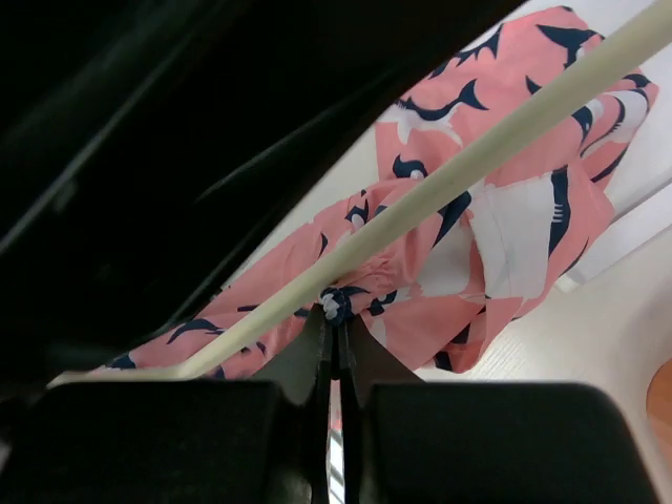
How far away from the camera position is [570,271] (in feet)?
1.214

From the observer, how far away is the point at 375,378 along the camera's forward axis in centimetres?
8.1

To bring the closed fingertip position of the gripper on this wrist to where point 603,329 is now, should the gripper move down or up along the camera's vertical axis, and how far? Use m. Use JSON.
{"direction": "down", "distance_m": 0.047}

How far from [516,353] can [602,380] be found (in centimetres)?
7.5

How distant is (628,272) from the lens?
0.374 meters

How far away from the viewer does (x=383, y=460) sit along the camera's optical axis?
0.037m

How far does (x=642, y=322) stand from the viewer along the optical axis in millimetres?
366

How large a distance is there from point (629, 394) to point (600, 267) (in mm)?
115

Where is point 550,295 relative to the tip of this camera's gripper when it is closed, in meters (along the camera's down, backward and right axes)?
(0.018, -0.241, 0.203)

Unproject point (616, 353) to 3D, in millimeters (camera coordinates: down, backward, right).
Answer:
(88, -368, 250)

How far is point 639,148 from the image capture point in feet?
1.262

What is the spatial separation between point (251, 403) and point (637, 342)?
0.435 metres

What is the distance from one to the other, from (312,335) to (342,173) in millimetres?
372

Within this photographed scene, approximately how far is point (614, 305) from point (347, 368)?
382 mm

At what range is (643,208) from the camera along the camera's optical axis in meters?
0.364

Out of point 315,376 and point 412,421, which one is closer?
point 412,421

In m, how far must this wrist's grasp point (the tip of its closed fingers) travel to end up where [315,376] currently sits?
0.068

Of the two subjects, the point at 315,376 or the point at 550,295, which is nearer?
the point at 315,376

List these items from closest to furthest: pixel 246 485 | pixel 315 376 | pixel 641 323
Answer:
1. pixel 246 485
2. pixel 315 376
3. pixel 641 323

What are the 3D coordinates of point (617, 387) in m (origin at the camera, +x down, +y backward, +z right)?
(0.118, -0.364, 0.249)

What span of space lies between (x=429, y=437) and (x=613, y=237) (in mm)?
412

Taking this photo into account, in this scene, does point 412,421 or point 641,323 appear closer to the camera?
point 412,421

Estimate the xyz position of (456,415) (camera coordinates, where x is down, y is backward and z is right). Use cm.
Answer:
(1.3, -3.2, 0.9)

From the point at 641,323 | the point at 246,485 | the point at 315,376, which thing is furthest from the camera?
the point at 641,323

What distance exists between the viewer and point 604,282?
37.9cm

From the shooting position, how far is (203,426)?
0.032m

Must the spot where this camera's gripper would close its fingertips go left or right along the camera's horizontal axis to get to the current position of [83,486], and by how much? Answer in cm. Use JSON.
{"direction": "left", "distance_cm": 1.7}
